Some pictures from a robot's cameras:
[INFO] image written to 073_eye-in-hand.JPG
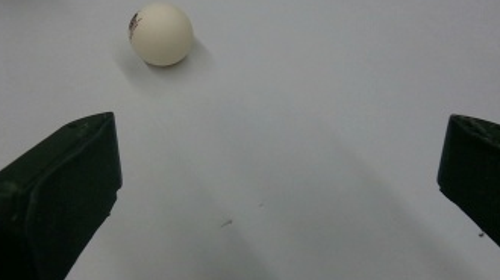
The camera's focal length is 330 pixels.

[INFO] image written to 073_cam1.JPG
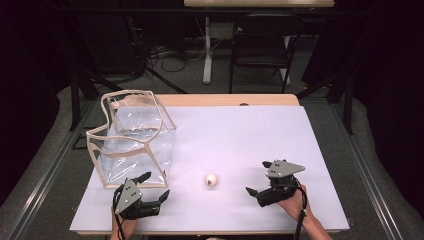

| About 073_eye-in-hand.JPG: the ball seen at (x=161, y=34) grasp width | 38 mm |
